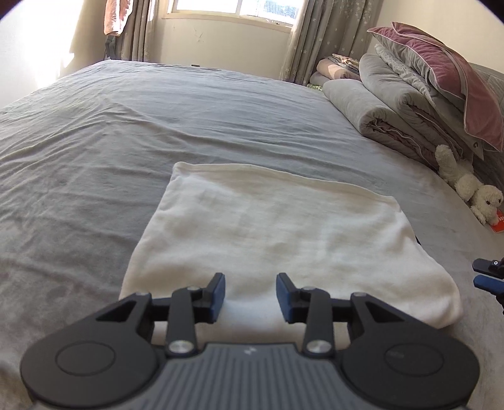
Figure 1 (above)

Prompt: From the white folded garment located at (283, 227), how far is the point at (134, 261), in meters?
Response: Around 0.151 meters.

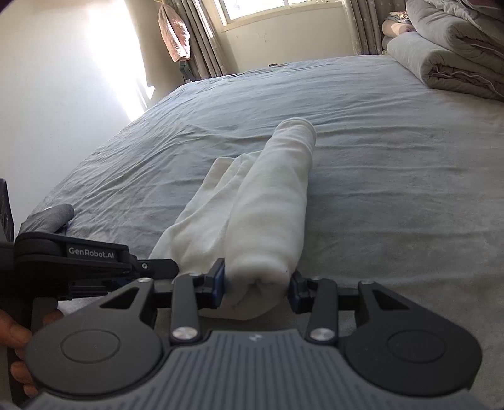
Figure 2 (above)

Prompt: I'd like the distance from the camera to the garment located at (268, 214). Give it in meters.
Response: It's roughly 0.140 meters from the lens.

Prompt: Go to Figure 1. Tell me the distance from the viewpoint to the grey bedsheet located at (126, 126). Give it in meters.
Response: Approximately 0.390 meters.

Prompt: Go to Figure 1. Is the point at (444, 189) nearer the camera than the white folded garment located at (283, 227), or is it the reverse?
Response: The closer one is the white folded garment located at (283, 227).

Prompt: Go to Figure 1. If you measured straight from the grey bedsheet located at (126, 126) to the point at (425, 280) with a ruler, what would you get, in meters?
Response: Approximately 0.547 meters.

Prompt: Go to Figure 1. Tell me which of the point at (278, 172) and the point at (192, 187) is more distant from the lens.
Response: The point at (278, 172) sits farther back.

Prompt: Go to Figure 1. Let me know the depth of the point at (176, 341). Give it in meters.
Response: Depth: 0.062 meters.

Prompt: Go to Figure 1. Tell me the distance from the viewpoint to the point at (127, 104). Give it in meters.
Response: Somewhere near 0.489 meters.

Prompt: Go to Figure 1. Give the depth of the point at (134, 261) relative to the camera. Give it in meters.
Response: Estimated at 0.164 meters.

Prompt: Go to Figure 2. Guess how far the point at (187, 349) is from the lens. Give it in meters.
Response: Somewhere near 0.050 meters.

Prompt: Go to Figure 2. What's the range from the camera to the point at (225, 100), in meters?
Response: Estimated at 0.791 meters.

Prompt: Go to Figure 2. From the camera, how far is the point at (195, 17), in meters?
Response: Somewhere near 1.769 meters.

